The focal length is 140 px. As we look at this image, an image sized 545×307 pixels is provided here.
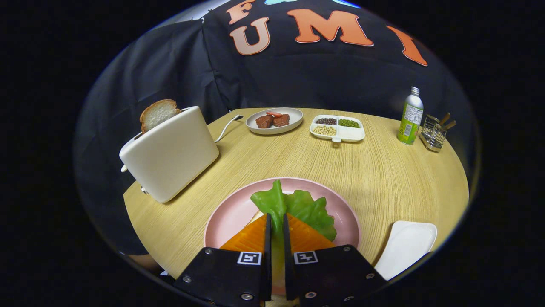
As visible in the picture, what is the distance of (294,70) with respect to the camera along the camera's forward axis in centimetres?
57.8

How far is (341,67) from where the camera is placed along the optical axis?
1.455ft

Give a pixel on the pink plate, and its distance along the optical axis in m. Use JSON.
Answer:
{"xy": [225, 215], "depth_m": 0.182}

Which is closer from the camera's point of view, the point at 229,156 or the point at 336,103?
the point at 229,156

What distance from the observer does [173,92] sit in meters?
0.636

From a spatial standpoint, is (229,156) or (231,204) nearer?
(231,204)

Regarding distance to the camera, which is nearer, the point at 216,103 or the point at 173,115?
the point at 173,115

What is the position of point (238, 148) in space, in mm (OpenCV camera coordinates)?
(-112, -35, 394)

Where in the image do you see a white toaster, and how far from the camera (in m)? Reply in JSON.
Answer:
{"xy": [170, 156], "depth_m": 0.223}

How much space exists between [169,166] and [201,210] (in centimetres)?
12.1

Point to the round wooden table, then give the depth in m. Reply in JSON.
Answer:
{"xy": [374, 170], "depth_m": 0.238}

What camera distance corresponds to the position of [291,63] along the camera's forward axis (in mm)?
552

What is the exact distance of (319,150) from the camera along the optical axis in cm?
32.5

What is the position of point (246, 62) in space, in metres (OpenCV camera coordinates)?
(-0.194, -0.699, 0.669)

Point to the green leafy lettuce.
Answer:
(306,209)

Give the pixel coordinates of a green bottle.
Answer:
(411, 117)

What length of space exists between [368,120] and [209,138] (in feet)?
1.758

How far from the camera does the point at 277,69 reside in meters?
0.619

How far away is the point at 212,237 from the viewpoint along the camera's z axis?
148mm

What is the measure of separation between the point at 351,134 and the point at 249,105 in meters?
0.841

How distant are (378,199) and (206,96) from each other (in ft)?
3.709

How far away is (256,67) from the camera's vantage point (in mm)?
667
